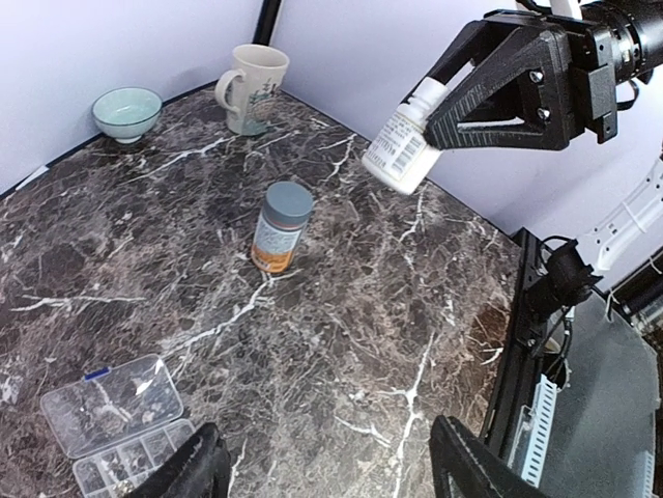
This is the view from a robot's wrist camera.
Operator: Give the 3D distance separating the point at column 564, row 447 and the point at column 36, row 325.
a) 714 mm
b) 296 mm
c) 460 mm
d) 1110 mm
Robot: a) 714 mm
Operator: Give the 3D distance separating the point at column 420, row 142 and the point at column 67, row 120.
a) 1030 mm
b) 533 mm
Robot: b) 533 mm
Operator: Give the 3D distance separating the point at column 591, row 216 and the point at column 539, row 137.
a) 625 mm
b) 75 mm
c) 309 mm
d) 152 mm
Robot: a) 625 mm
